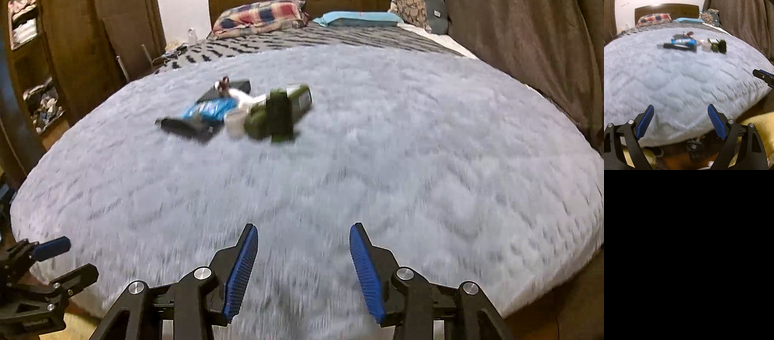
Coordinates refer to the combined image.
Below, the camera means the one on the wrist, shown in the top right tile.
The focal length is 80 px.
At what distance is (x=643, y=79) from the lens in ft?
0.490

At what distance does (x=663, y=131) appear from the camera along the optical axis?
0.381 ft

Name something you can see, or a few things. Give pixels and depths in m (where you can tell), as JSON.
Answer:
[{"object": "dark trash bin", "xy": [693, 145]}, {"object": "green packet", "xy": [719, 45], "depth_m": 0.255}, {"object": "white cup", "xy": [706, 47], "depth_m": 0.255}, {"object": "yellow rug", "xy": [759, 124]}, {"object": "blue wrapper", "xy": [683, 41], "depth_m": 0.271}]

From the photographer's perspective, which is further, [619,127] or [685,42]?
[685,42]

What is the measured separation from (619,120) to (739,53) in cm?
47.6

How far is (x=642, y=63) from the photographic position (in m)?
0.184

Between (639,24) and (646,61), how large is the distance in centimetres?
143.6

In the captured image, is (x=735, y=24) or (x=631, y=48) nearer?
(x=631, y=48)

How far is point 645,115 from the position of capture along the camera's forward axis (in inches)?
3.23

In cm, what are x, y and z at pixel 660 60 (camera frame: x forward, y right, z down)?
(20.1, -7.6, -6.7)

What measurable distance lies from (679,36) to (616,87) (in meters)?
0.310

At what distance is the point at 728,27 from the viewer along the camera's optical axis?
38.31 inches

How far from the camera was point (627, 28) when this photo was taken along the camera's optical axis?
1.078 meters

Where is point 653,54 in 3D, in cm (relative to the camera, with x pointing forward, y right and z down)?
(22.0, -11.0, -9.5)

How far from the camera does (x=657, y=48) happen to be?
25.8 cm

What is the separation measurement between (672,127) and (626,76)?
0.500 ft

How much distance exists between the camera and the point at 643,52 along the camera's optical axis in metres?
0.227

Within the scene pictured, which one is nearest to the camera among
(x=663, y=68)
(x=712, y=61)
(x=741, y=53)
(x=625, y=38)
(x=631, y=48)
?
(x=663, y=68)
